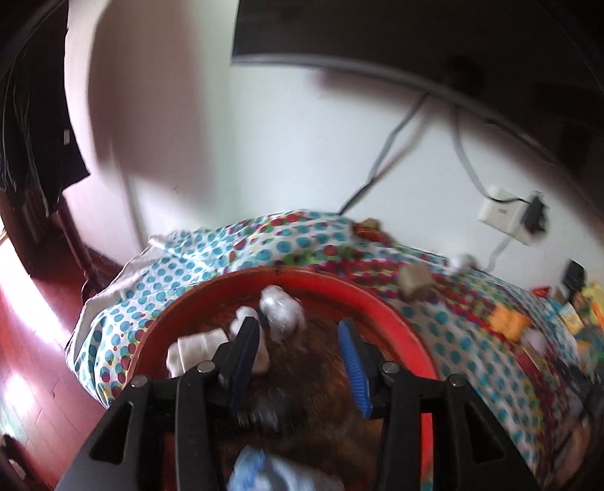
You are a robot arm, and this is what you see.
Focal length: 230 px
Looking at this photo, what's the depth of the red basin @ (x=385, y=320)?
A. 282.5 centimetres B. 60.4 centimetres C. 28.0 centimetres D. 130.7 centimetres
C

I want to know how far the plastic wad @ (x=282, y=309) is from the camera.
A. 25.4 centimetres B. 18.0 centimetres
A

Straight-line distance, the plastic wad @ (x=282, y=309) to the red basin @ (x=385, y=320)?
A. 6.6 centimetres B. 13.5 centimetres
B

